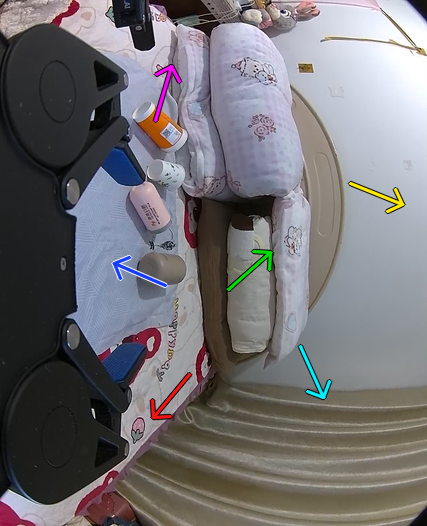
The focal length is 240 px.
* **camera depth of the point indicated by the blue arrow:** 49 cm
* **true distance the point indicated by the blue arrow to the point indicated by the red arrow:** 49 cm
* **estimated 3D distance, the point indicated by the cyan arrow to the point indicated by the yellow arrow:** 114 cm
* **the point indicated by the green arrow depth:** 80 cm
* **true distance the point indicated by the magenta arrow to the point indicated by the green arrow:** 74 cm
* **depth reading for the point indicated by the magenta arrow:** 64 cm
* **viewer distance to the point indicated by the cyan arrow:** 111 cm
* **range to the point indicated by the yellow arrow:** 92 cm
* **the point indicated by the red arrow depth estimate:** 63 cm
